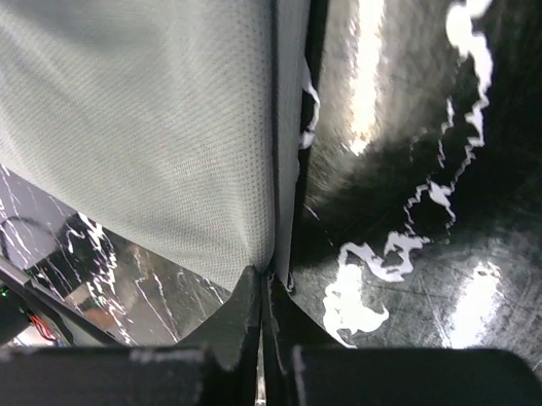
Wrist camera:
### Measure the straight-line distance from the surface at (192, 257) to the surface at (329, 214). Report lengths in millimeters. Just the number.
71

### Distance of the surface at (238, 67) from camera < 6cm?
No

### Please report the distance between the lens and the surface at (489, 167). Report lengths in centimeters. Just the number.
8.6

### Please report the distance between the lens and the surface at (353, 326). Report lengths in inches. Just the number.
5.7

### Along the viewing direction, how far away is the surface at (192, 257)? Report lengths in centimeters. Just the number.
16.8

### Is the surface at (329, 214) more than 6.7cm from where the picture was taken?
Yes

